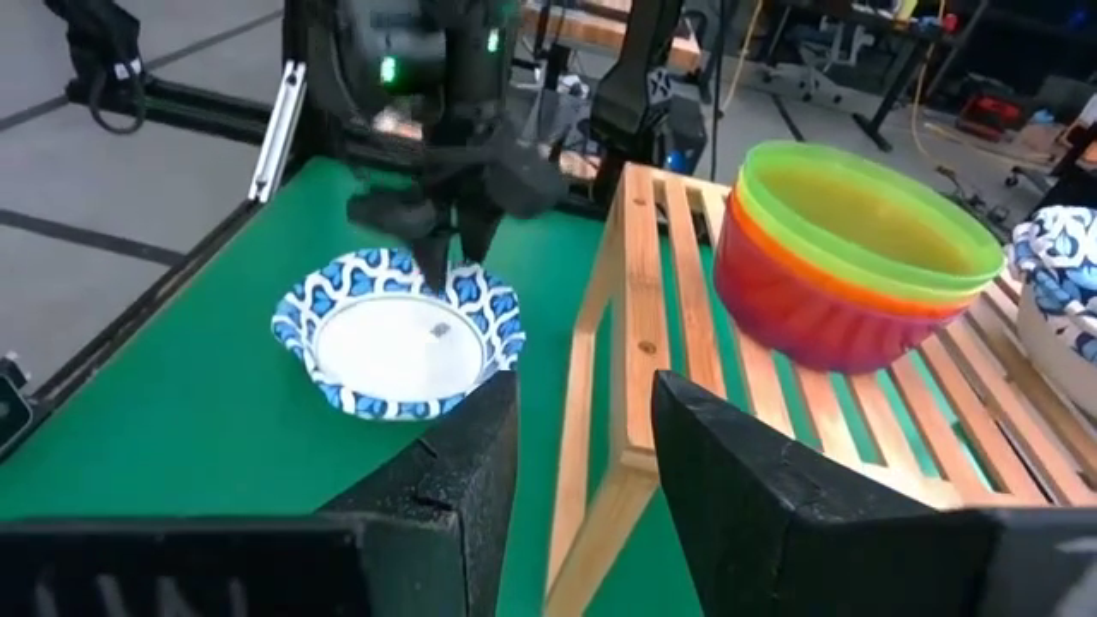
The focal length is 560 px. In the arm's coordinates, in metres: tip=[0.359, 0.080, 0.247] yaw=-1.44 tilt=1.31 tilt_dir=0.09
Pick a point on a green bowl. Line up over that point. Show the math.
Green bowl: at (847, 208)
Where the gripper would land: below the picture
Error right in the picture ≈ 0.157 m
Error up in the picture ≈ 0.197 m
Picture right, in the arm's axes = (cos(yaw), sin(yaw)) = (cos(-1.44), sin(-1.44)) = (0.130, -0.991)
Picture up, in the arm's axes = (-sin(yaw), cos(yaw)) = (0.991, 0.130)
Move = error right × picture right + error up × picture up = 0.157 × (0.130, -0.991) + 0.197 × (0.991, 0.130) = (0.216, -0.130) m
Goal = tip + move = (0.359, 0.080) + (0.216, -0.130) = (0.575, -0.050) m
Distance to move = √(0.216² + (-0.130)²) = 0.252 m
Lined up already (within 0.02 m)? 0.252 ≥ 0.02, so no
